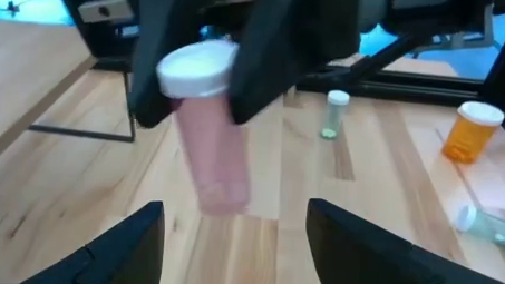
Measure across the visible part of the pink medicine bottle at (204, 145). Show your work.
True size: about 6.5 cm
Opposite edges: (195, 43), (211, 214)
Size in pixels = sqrt((211 - 195)^2 + (214 - 43)^2) = 172 px
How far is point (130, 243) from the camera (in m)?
0.076
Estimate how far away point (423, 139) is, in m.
0.496
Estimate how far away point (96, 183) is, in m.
0.415
